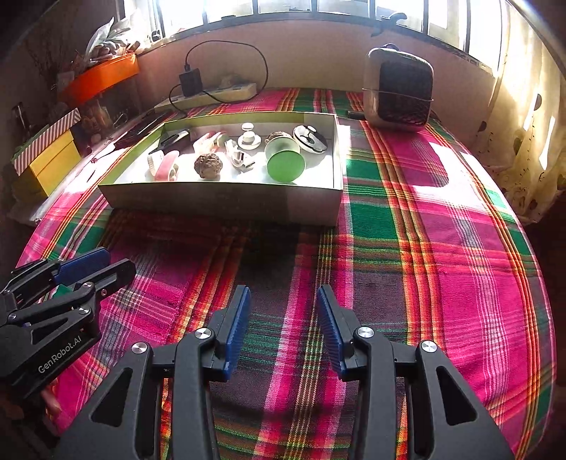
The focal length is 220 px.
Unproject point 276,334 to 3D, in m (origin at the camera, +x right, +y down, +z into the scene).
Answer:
(-0.003, 0.055, 0.115)

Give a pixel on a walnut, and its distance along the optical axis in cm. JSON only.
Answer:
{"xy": [209, 165], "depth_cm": 18.9}

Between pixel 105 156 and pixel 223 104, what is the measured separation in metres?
0.271

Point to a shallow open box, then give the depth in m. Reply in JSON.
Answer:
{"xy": [219, 202], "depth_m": 0.159}

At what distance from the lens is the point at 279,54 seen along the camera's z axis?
395 mm

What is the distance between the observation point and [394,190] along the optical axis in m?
0.186

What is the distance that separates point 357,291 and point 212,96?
1.548ft

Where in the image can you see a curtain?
[524,142]

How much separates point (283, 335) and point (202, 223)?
0.362 feet

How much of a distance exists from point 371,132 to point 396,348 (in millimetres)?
295

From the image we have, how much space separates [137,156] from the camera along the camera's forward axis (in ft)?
0.719

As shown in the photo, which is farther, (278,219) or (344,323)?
(278,219)

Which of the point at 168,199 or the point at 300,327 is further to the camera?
the point at 168,199

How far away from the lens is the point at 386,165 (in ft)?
0.706

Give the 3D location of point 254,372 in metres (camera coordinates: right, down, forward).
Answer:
(-0.015, 0.073, 0.101)

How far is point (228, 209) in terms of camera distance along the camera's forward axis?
0.164 m

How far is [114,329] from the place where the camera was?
0.112m

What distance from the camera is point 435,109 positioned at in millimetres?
404

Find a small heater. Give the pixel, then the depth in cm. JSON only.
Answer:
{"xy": [400, 92], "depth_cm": 22.8}

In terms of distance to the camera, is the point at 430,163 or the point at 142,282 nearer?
the point at 142,282

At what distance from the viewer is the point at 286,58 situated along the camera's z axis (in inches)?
15.84
